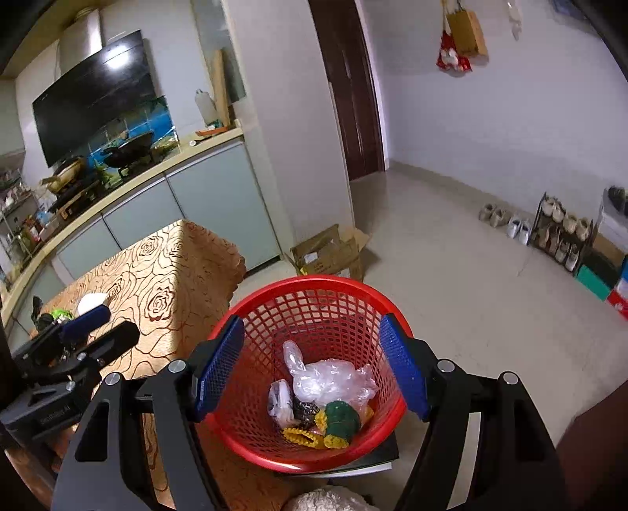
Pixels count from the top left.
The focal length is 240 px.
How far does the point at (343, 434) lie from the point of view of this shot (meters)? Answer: 0.197 m
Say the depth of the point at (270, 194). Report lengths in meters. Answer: 1.007 m
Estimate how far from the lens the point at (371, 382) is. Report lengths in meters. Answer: 0.260 m
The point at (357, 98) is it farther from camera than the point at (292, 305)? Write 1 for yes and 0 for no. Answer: 1
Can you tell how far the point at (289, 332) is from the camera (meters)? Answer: 0.301 m
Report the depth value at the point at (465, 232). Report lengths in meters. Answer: 1.255 m
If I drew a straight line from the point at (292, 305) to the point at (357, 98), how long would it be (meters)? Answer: 2.033 m
